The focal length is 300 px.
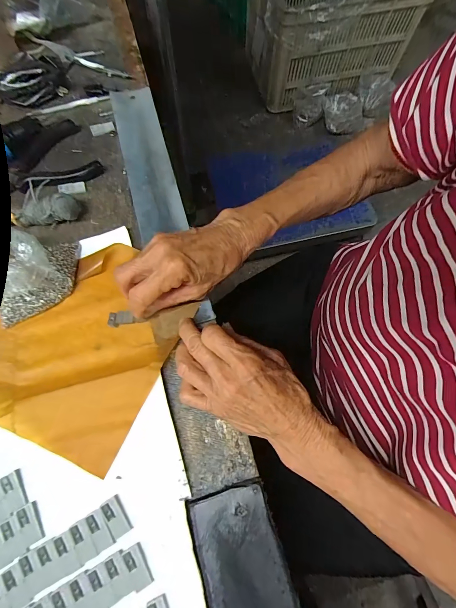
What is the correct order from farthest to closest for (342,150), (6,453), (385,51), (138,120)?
(385,51) → (138,120) → (342,150) → (6,453)

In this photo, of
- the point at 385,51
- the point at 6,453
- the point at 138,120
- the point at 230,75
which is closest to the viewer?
the point at 6,453

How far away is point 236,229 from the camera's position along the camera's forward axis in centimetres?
26.5

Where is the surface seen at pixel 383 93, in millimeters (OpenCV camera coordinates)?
(660, -895, 1254)

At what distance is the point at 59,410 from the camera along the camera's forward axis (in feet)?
0.814

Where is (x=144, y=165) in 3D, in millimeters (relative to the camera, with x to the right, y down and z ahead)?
(-100, -165, 353)

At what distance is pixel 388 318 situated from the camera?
0.226 m

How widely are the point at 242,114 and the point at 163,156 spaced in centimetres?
146.9

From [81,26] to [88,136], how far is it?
0.835 ft

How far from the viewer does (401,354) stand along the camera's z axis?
226 millimetres

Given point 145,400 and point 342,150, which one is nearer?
point 145,400

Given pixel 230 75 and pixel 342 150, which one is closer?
pixel 342 150

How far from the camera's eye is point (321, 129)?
4.229 feet

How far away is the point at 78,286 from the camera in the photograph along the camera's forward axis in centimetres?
30.1

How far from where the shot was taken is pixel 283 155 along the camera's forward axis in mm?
1074

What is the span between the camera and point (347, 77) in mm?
1267

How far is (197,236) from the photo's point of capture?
0.251 metres

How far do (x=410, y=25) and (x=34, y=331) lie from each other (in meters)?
1.648

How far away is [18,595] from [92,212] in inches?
13.24

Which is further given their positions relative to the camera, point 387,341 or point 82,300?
point 82,300

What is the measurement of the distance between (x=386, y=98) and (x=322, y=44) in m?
0.363

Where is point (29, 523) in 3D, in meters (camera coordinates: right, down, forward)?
(-0.152, 0.168, 0.227)

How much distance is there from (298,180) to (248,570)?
33.0 cm
